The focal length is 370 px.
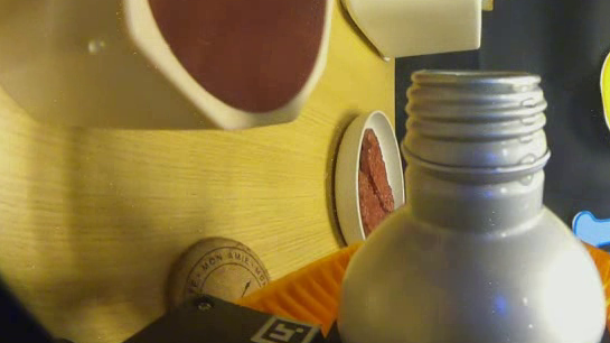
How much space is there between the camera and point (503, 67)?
611 mm

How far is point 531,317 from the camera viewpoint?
0.062 metres

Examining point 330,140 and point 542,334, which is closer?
point 542,334

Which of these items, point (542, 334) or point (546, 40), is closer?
point (542, 334)

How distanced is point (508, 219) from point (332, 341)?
0.060 meters

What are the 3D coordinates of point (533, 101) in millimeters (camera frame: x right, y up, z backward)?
(47, 16, -64)

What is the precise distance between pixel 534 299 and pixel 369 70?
485 mm

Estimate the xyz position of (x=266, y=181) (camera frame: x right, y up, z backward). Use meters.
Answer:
(-0.029, -0.009, -0.275)

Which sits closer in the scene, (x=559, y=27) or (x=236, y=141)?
(x=236, y=141)

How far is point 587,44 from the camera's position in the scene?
536 mm

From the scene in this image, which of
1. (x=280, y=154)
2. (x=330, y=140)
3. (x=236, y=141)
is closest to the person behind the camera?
(x=236, y=141)

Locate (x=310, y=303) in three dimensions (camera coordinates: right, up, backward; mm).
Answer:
(-2, -45, -105)

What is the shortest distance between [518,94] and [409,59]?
683 mm

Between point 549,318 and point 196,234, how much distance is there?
18.3cm

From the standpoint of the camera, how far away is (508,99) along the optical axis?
0.063m

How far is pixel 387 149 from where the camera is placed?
1.573ft

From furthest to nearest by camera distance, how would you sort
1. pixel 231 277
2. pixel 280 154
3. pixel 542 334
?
pixel 280 154
pixel 231 277
pixel 542 334

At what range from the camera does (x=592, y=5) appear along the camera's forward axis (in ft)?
1.714

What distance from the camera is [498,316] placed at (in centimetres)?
6.4

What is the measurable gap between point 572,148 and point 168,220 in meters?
0.689

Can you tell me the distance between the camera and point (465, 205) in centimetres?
7.2

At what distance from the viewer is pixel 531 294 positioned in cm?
6.4
